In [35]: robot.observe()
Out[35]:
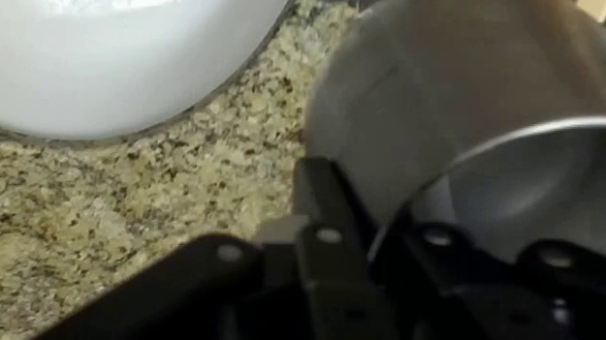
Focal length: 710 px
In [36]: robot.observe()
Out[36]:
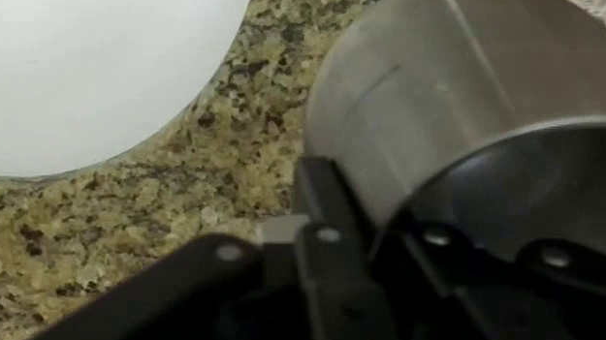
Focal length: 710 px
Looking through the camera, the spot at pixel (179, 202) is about 39.3 centimeters away.
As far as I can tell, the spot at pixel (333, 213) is 14.0 centimeters from the camera.
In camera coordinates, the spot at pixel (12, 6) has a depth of 37.0 centimeters.
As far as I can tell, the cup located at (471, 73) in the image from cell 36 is 15.0 centimeters from the camera.
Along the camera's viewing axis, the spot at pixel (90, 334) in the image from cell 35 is 9.6 centimeters out.
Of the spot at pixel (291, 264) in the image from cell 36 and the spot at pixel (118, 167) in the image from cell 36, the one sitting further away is the spot at pixel (118, 167) in the image from cell 36.
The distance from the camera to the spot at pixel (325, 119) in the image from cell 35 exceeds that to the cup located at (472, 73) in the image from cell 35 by 2.5 centimeters.
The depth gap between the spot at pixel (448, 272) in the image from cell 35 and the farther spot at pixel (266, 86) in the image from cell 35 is 43.4 centimeters.
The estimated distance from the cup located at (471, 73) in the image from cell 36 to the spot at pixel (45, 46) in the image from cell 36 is 29.3 centimeters.
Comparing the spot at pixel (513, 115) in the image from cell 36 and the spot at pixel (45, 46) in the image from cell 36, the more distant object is the spot at pixel (45, 46) in the image from cell 36.
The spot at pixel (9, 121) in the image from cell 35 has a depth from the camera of 54.7 centimeters.
